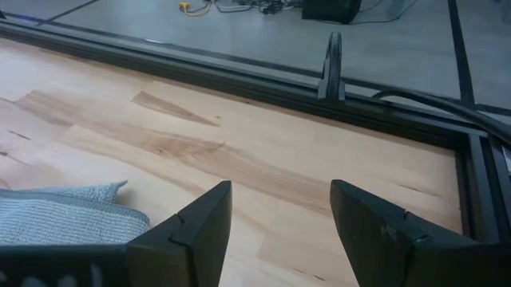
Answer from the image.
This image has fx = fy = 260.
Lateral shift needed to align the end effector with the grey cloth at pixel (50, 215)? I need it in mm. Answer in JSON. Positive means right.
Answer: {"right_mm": -140}
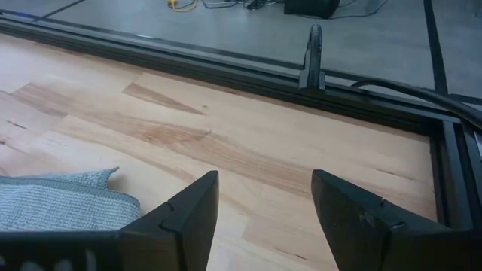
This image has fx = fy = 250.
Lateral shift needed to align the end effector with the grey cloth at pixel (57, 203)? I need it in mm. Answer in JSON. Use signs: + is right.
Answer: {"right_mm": -132}
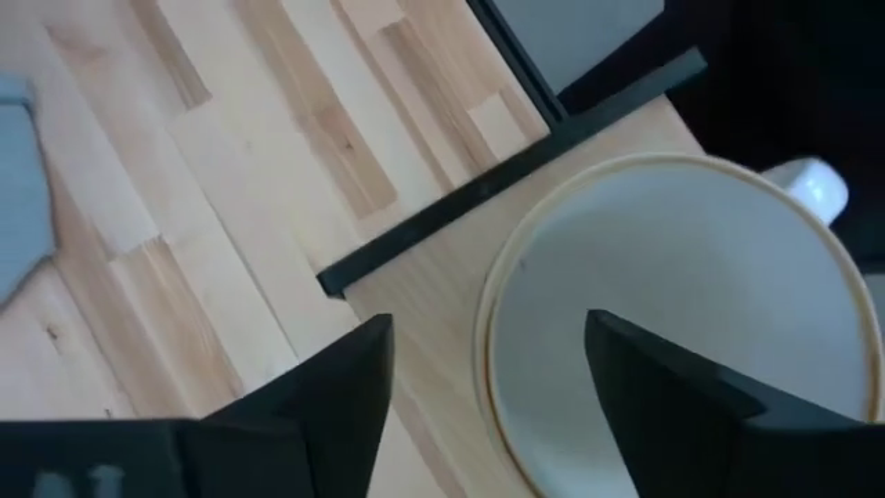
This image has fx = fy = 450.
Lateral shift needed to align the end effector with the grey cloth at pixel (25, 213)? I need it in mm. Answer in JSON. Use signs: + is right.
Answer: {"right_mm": -330}
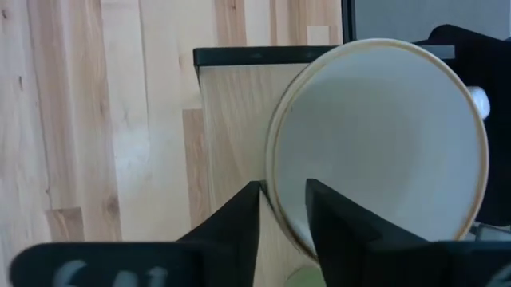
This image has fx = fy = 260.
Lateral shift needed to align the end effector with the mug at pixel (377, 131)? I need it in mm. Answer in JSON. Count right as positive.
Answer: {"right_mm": 49}
